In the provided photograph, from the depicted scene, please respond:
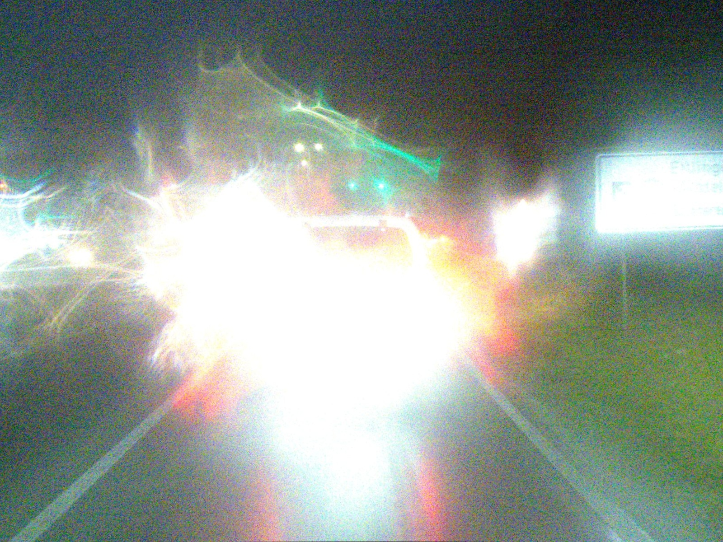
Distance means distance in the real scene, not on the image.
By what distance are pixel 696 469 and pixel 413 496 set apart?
178 inches

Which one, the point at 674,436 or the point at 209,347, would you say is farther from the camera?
the point at 209,347

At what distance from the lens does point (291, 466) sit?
13766 mm

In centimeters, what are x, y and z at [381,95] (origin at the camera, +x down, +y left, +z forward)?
(-155, -17, 1374)

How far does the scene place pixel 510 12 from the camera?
684 inches

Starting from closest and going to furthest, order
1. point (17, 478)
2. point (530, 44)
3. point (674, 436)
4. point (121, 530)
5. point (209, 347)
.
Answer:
point (121, 530)
point (17, 478)
point (674, 436)
point (209, 347)
point (530, 44)

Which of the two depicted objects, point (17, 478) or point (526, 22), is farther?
point (526, 22)

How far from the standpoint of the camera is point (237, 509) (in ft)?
44.6

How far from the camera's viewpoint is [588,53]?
17.3m

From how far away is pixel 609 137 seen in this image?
17382 millimetres

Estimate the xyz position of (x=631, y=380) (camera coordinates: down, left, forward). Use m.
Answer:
(1.07, -2.66, 15.26)

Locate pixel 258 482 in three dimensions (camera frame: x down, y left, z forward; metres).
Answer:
(1.85, 0.91, 13.68)

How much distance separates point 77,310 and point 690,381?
23397 mm

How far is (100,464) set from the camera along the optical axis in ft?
34.6

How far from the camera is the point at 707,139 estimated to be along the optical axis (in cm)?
1932

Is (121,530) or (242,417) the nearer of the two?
(121,530)

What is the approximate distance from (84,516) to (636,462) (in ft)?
11.8

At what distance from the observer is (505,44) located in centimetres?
1752

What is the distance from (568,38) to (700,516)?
10.1m

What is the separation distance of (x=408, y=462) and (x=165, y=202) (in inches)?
124

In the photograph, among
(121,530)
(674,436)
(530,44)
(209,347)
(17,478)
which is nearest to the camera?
(121,530)

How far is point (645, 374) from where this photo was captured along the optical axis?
14602 millimetres

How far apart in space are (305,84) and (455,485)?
12.4 feet
